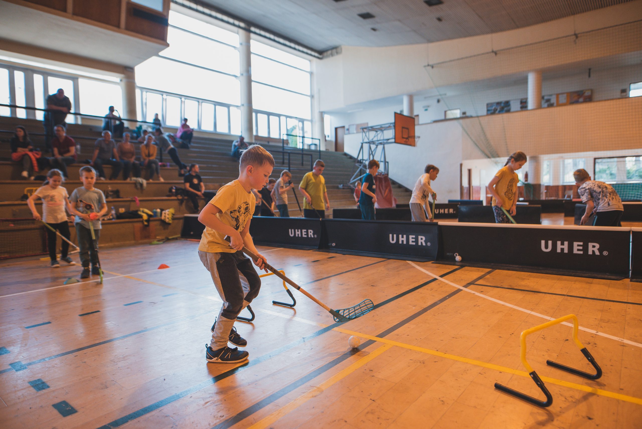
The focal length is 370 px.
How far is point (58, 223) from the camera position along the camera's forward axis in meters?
6.66

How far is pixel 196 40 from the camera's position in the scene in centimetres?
2025

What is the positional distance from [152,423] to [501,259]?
17.8 ft

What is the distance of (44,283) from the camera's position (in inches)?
226

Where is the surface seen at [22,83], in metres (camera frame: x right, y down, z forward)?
(-12.36, -5.43, 15.30)

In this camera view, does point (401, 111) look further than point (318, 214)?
Yes

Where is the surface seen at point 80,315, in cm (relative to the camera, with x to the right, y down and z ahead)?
(-270, 113, 415)

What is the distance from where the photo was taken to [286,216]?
10047mm

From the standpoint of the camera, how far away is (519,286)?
4.84m

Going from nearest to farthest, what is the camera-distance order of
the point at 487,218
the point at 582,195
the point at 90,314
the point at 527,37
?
the point at 90,314 < the point at 582,195 < the point at 487,218 < the point at 527,37

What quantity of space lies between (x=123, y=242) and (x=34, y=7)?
741 centimetres

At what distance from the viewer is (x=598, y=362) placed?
271cm

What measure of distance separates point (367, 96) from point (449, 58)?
17.7 feet

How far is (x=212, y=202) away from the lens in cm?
267

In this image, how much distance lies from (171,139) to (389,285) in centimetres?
1308

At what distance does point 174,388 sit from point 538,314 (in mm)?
3458

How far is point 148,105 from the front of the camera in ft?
61.3

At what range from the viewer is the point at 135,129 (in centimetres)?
1642

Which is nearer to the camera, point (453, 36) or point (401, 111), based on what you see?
point (453, 36)

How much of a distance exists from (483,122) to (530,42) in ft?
12.5

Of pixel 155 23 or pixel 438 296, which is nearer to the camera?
pixel 438 296

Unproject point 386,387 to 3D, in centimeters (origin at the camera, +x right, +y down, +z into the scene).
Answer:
(43, 115, 247)

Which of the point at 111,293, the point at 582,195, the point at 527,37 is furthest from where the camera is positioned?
the point at 527,37
